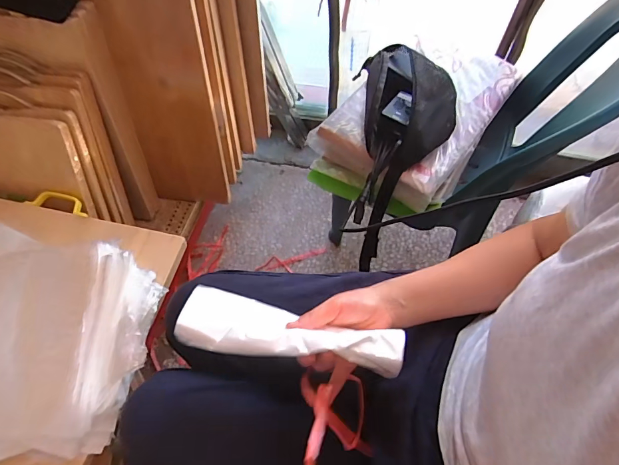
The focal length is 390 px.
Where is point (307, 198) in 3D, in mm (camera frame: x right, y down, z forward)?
(-5, -99, 1115)

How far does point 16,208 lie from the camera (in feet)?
2.204

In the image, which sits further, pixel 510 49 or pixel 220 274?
pixel 510 49

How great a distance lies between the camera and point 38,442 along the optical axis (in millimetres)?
481

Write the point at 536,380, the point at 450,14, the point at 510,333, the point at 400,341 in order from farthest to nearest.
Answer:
the point at 450,14 > the point at 400,341 > the point at 510,333 > the point at 536,380

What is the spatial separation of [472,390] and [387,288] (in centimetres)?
13.9

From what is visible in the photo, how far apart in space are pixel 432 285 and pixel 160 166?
679mm

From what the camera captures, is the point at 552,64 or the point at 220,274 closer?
the point at 220,274

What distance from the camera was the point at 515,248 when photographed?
1.434ft

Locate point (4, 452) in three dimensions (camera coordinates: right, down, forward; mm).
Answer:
(-383, 276, 485)

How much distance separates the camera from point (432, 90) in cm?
66.1

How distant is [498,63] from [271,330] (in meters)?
0.686

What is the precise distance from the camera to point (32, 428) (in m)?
0.483

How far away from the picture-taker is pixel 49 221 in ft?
2.173

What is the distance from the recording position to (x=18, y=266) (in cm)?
58.0

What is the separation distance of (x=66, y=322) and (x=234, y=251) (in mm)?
540

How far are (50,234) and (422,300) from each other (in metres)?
0.608

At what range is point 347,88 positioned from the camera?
0.995m

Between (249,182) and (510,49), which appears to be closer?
(510,49)

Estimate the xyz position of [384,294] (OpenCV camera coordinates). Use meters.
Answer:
(0.087, 0.072, 0.449)

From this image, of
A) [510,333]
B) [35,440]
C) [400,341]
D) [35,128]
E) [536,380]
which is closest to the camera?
[536,380]

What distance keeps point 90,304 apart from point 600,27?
84.5 centimetres

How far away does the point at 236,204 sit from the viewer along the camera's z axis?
3.675ft
